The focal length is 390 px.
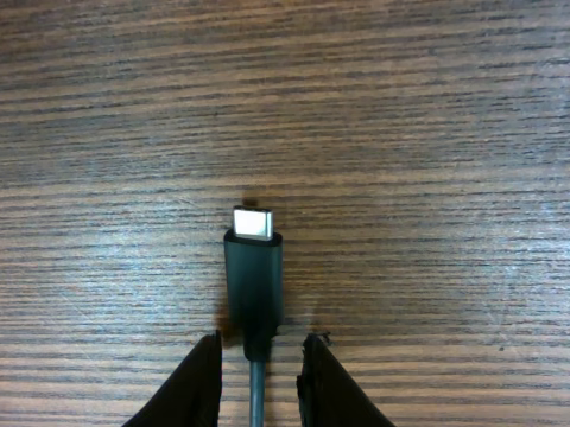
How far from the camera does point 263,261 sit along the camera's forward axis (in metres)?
0.08

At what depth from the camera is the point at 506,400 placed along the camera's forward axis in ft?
0.35

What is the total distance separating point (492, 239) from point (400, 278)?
2.1 centimetres

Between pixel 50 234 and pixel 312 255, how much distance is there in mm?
61

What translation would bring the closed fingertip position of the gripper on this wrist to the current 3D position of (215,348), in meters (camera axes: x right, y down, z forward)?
(-0.010, -0.004, -0.009)

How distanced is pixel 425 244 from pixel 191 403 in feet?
0.19

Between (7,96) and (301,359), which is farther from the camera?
(301,359)

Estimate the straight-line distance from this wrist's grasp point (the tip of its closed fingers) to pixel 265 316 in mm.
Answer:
12

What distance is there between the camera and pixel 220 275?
3.56 inches

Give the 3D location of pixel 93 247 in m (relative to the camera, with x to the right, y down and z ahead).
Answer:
(-0.045, 0.008, 0.088)

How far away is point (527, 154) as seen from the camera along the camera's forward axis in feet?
0.25

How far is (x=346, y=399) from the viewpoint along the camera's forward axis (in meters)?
0.06

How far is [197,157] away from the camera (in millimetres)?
77

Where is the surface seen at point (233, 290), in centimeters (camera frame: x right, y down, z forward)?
(-1.2, 1.7, 8.7)

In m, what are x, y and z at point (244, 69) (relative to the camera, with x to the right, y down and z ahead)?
(-0.008, -0.026, 0.070)

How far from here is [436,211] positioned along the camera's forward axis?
0.08 m

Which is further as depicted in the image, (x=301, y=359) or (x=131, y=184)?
(x=301, y=359)

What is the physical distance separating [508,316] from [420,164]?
0.150ft

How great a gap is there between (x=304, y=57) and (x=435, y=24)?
0.02 meters

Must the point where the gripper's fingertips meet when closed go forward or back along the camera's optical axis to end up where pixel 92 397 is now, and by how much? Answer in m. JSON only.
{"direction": "forward", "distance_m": 0.017}

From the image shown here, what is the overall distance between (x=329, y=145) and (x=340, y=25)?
2.1cm

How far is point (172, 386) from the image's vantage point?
2.58 inches

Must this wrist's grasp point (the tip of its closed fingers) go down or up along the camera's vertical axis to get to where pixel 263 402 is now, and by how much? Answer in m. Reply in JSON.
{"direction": "down", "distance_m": 0.018}

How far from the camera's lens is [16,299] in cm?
9.6
